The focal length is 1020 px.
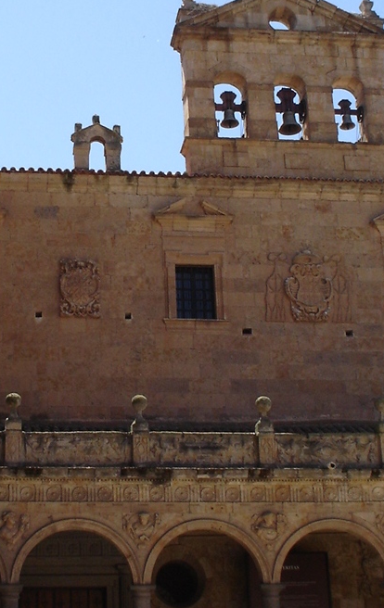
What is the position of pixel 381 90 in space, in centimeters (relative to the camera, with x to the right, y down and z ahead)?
(438, -494, 2370)

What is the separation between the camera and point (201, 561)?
19.2 metres

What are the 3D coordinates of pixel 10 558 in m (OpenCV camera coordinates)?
(-2.81, 3.94, 15.76)

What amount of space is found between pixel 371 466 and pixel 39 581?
21.1 ft

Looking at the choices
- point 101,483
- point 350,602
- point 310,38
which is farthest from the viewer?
point 310,38

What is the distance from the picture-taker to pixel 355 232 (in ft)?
73.1

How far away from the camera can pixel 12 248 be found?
21.0 m

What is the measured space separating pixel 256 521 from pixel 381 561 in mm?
3153

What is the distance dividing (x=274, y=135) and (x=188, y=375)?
19.5ft

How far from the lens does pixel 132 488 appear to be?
16.3 m

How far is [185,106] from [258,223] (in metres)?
3.37

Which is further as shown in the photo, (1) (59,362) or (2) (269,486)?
(1) (59,362)

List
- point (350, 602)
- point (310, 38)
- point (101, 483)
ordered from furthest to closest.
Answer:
point (310, 38) > point (350, 602) > point (101, 483)

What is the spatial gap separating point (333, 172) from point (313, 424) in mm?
5763

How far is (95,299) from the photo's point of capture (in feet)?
68.4

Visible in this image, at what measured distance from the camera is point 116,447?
16581 mm

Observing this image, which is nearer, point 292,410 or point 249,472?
point 249,472

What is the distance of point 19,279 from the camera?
2080 centimetres

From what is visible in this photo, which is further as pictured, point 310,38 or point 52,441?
point 310,38

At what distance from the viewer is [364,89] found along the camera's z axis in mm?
23566

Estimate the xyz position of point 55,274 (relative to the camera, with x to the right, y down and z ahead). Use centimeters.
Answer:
(-281, -60, 2090)

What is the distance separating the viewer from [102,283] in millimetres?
21016

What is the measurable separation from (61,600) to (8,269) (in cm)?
665
